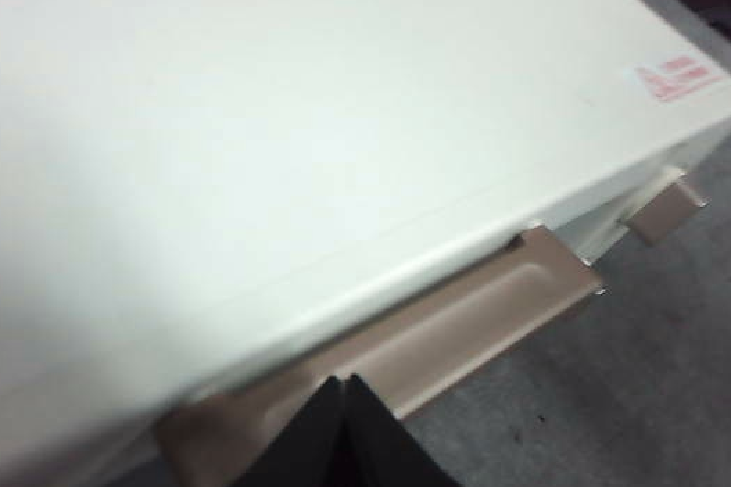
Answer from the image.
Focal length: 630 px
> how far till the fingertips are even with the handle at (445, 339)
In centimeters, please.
4.6 cm
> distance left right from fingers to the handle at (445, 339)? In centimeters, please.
2.7 cm to the right
